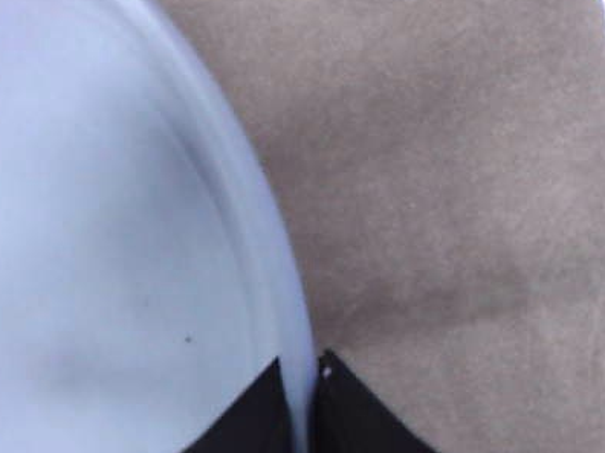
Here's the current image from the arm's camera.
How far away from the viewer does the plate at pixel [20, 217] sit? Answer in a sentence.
It's 6.6 inches away.
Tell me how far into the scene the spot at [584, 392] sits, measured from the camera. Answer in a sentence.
I'd estimate 11.3 inches.
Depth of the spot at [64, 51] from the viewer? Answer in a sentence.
I'd say 5.7 inches.
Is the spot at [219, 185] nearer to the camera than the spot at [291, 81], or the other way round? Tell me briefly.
Looks like the spot at [219, 185].
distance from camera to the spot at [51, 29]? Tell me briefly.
Estimated at 5.7 inches.
